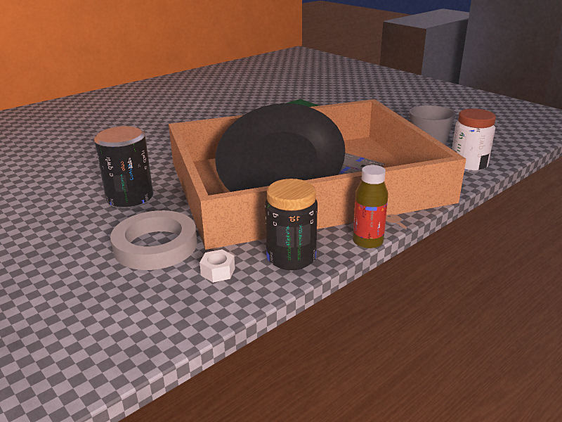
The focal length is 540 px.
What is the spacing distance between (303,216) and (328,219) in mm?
135

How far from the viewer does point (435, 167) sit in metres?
0.80

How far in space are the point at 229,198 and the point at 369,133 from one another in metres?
0.46

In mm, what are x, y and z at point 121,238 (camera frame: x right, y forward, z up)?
(-211, 719, -37)

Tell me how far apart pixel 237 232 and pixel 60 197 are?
1.073 ft

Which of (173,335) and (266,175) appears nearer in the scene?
(173,335)

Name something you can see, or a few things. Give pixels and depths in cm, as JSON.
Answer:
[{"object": "key", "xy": [395, 221], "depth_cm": 79.2}, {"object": "jar", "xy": [474, 137], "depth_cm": 90.3}, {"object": "bottle", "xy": [370, 208], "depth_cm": 70.6}]

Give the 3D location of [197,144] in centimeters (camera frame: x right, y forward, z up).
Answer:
(-15.0, 97.0, 11.9)

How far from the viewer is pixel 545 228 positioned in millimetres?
2007

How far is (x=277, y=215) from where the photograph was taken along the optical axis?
0.65 metres

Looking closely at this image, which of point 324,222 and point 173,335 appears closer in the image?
point 173,335

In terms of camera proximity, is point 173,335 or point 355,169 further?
point 355,169

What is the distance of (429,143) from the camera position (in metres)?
0.87

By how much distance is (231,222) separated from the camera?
73.0cm

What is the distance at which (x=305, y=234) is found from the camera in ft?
2.18

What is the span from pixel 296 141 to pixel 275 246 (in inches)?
10.76

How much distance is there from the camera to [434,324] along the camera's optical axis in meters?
1.56

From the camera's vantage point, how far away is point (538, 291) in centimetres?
168.7
